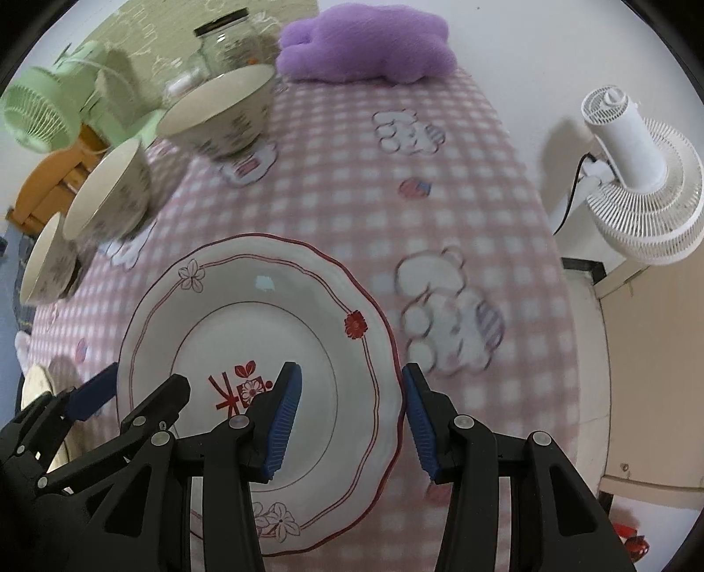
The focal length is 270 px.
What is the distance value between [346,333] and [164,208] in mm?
234

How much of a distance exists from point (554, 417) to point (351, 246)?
17.4 centimetres

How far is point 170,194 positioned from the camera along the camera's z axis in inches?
8.86

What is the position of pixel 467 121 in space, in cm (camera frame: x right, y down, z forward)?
(12.0, -18.4, 21.2)

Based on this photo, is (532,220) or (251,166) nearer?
(532,220)

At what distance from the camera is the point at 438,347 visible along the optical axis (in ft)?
0.481

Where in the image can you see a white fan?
(638, 175)

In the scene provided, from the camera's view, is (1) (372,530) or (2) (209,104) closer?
(1) (372,530)

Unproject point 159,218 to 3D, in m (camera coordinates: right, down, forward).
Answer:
(-0.193, -0.085, 0.215)

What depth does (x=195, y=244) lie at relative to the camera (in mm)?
194

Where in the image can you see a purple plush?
[364,44]

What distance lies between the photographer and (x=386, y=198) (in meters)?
0.185

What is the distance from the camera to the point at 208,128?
0.159 m

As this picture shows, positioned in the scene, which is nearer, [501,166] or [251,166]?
[501,166]

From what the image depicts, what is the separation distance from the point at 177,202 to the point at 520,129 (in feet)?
1.874

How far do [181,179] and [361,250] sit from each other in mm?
223

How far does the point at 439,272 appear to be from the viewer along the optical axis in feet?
0.531

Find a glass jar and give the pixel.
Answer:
(229, 40)

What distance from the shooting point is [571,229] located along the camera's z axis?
0.644 m

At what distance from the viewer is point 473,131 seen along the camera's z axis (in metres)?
0.205
